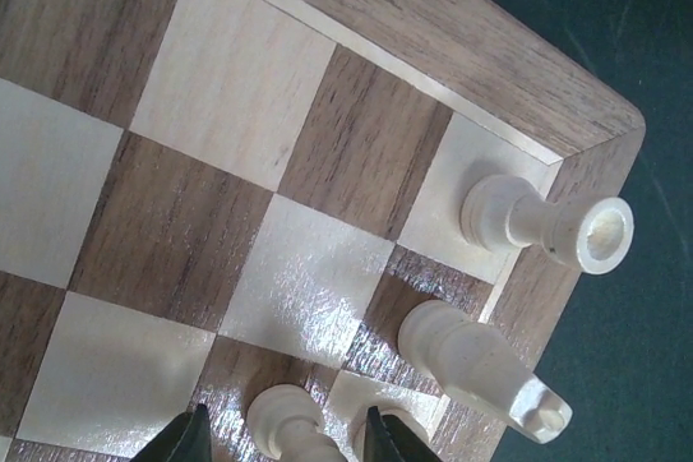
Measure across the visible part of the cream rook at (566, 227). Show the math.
Actual size ≈ 3.3 cm
Edges: (460, 206), (630, 241)
Apparent size = √((630 − 460)² + (241 − 206)²) = 174 px
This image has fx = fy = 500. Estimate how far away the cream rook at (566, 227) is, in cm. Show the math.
Distance from the camera = focal length × actual size ÷ apparent size = 500 × 3.3 ÷ 174 = 9.5 cm
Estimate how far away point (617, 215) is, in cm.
8.6
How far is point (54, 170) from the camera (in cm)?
8.5
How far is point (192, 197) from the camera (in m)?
0.093
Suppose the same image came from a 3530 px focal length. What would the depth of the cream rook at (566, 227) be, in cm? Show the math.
Distance from the camera = focal length × actual size ÷ apparent size = 3530 × 3.3 ÷ 174 = 66.9 cm
